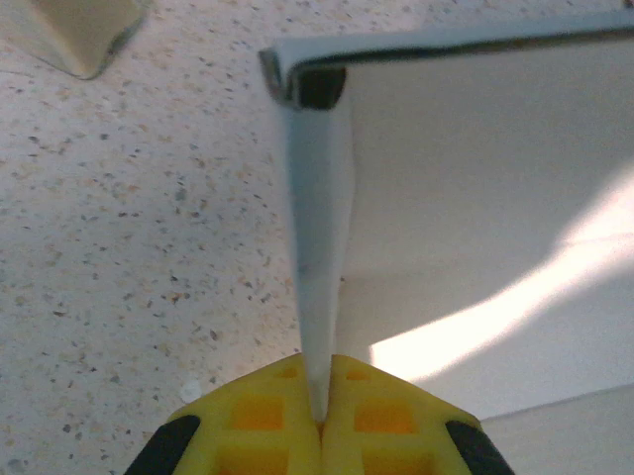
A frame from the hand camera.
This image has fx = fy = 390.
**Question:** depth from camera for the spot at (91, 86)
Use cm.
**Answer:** 15.4

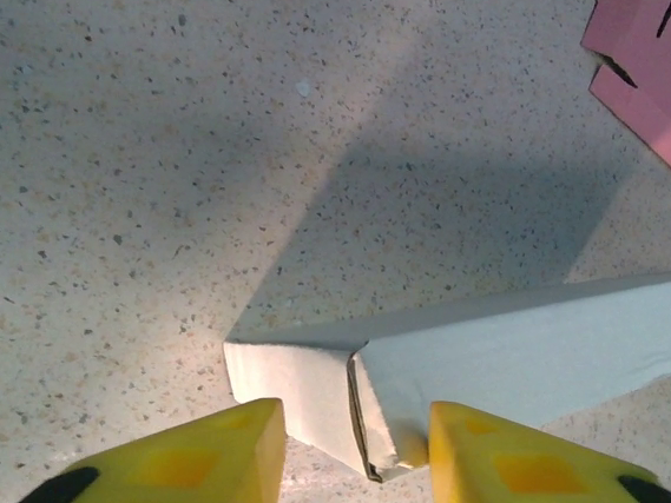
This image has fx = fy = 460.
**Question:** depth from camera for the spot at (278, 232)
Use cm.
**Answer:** 22.7

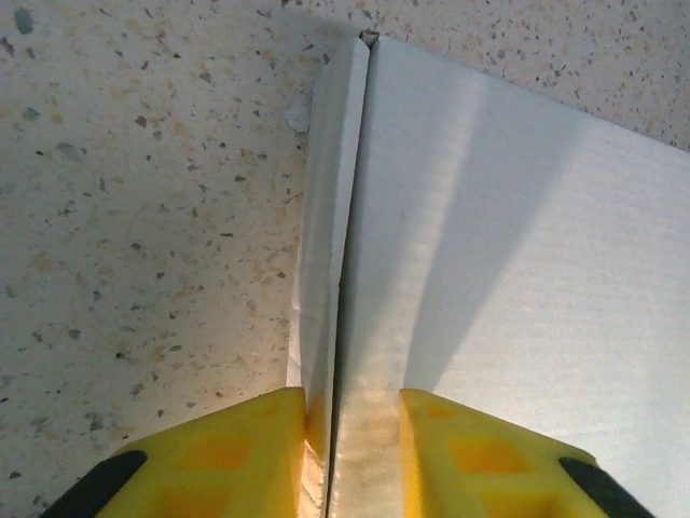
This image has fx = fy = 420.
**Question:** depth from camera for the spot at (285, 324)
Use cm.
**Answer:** 11.4

